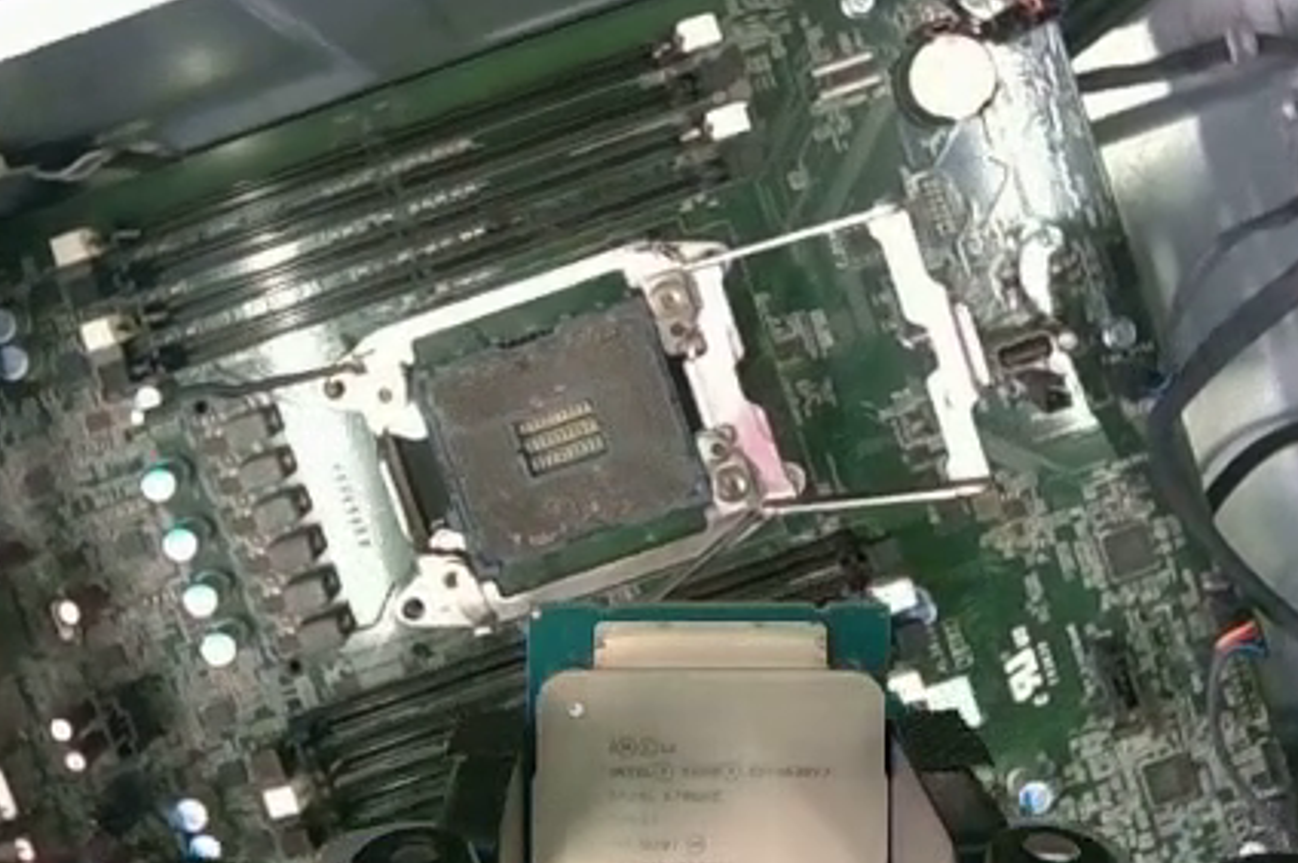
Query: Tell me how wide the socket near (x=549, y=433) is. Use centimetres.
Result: 5.8 centimetres
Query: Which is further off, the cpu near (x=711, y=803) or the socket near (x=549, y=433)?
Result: The socket
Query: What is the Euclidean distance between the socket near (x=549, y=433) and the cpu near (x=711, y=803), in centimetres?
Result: 15.2 centimetres
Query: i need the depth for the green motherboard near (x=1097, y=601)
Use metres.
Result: 0.297 metres
